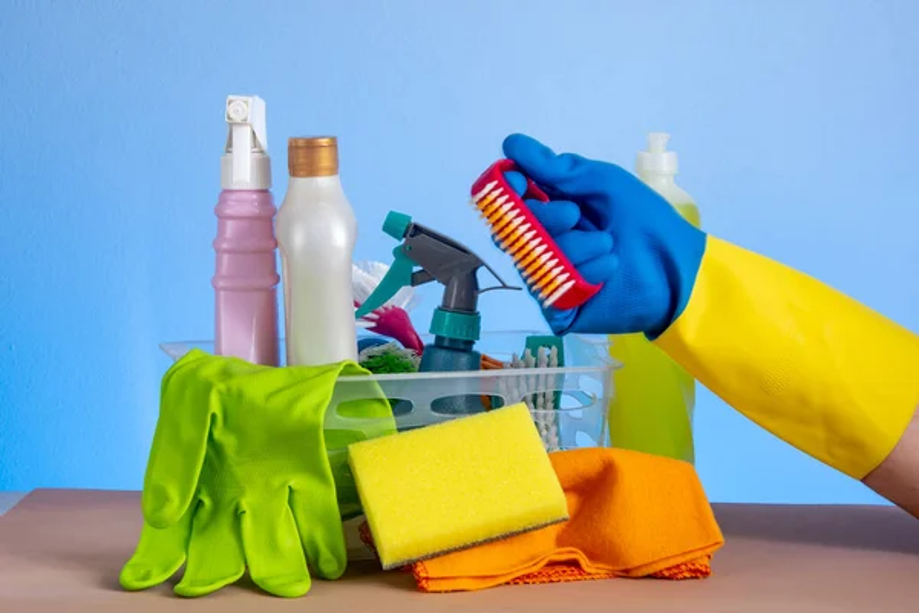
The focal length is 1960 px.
I'd like the distance from the camera to the white bottle near (317, 256). Tell me briefly.
Answer: Looks like 126 centimeters.
The green rubber glove near (239, 478) or the cleaning product bottle near (642, 362): which one is nearer the camera? Answer in a sentence.
Answer: The nearer one is the green rubber glove.
How far is it from the cleaning product bottle near (642, 362) over to the white plastic basket near (495, 386)? Tell me briefly.
Answer: Close to 15 centimeters.
The pink cleaning item in basket near (245, 239) is how far from the camera? Tell me briefly.
Answer: Looks like 128 centimeters.
Camera distance of the orange microfiber cloth? Answer in a sentence.
Answer: The orange microfiber cloth sits about 122 centimeters away.
